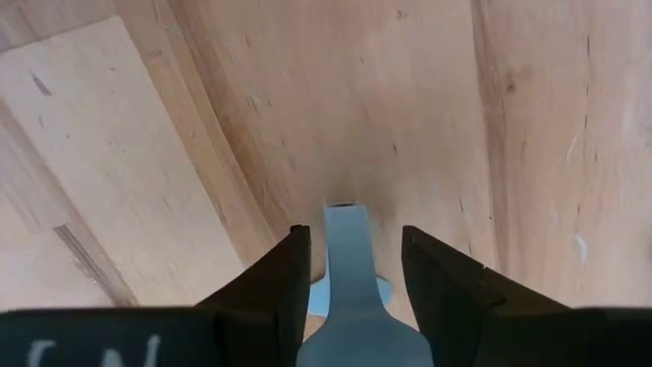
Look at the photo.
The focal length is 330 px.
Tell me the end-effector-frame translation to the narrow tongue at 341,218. 6 mm left, 13 mm up and 7 mm back
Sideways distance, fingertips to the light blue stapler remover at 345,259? 5 mm left
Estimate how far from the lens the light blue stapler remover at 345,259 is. 93 mm
